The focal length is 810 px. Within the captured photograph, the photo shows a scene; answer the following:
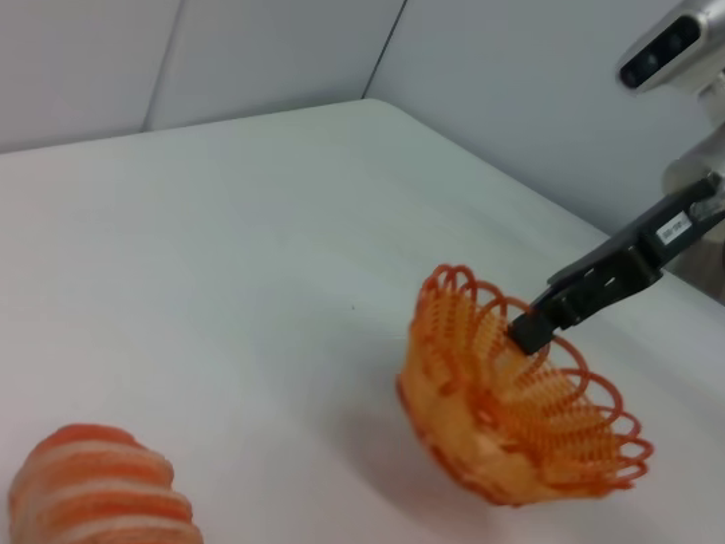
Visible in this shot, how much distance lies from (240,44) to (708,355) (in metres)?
0.46

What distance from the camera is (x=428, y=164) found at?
80.9cm

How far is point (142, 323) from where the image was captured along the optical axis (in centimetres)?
42.2

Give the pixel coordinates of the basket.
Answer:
(509, 408)

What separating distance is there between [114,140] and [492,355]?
0.32 metres

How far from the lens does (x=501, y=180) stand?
862mm

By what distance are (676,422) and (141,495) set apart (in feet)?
1.38

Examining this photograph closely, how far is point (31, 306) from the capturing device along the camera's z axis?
0.40m

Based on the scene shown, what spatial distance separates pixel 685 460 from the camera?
1.772 feet

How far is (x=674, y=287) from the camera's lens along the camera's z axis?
0.80m

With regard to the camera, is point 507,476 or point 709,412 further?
point 709,412

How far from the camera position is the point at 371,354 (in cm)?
48.9

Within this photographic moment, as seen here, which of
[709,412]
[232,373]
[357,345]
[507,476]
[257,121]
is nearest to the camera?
[507,476]

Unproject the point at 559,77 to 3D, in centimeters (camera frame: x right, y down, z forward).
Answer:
(19.8, -19.7, 83.8)

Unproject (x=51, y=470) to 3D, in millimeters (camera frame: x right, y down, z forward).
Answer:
(-106, 68, 277)

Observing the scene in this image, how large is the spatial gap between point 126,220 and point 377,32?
0.45 metres

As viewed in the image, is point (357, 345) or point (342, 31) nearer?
point (357, 345)

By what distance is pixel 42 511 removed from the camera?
10.49 inches
